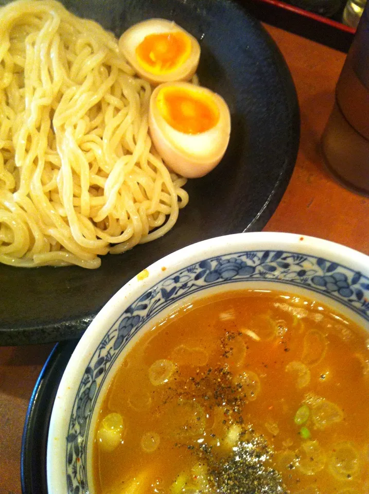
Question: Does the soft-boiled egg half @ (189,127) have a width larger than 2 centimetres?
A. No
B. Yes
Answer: B.

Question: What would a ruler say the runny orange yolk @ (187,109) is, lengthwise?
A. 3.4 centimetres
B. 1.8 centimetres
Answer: A.

